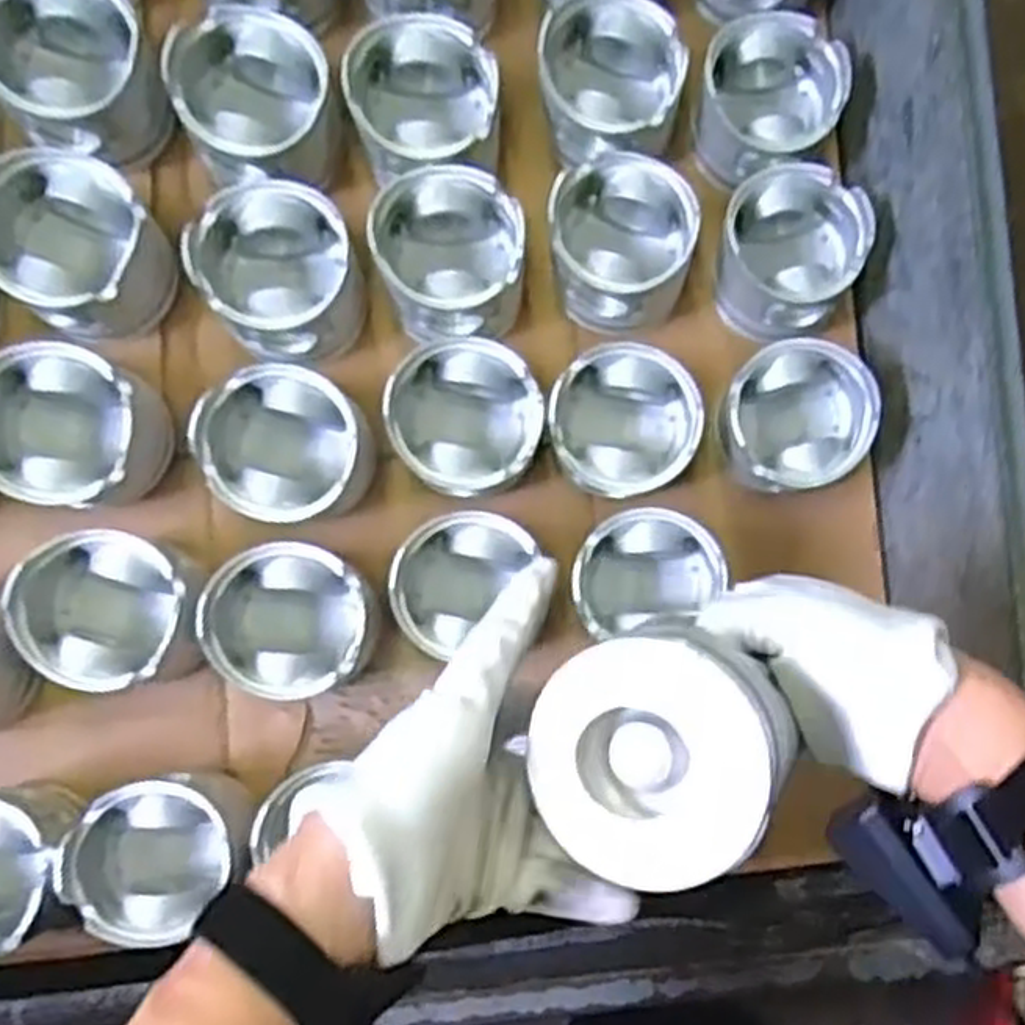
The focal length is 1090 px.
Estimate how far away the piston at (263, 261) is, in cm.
68.7
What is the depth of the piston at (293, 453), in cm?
68.5
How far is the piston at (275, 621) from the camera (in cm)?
67.1
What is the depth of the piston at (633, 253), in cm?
72.2
